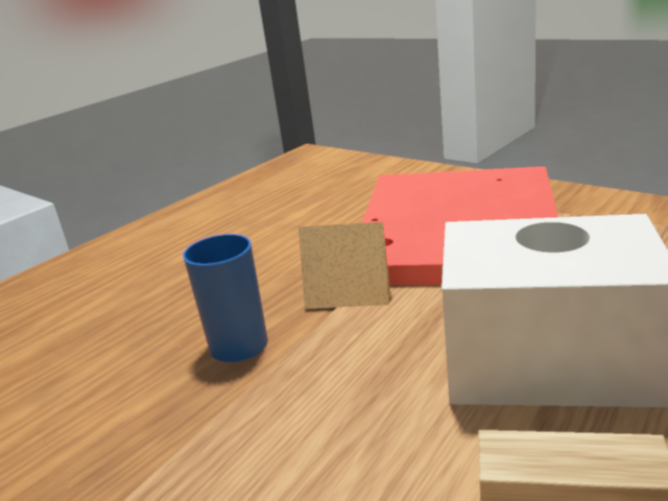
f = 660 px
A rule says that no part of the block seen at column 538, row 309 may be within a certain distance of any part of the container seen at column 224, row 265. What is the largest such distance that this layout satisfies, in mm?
roughly 128 millimetres
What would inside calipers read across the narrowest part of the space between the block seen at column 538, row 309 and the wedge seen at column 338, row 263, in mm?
roughly 54 millimetres
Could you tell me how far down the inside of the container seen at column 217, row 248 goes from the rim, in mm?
roughly 74 millimetres
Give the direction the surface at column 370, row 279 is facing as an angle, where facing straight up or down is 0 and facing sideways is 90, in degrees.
roughly 69 degrees
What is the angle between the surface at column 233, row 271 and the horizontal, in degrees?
roughly 89 degrees
